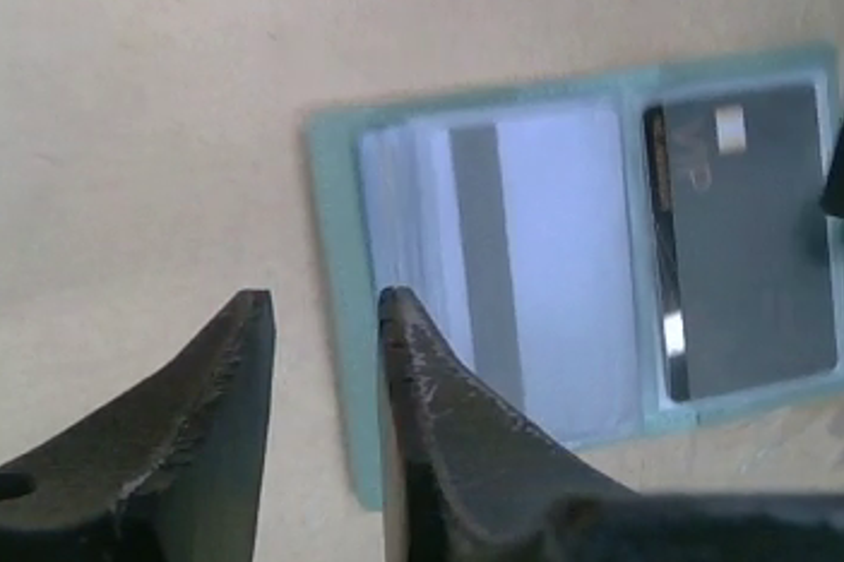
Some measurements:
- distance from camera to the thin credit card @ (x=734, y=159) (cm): 26.3
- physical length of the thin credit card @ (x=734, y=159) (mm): 86
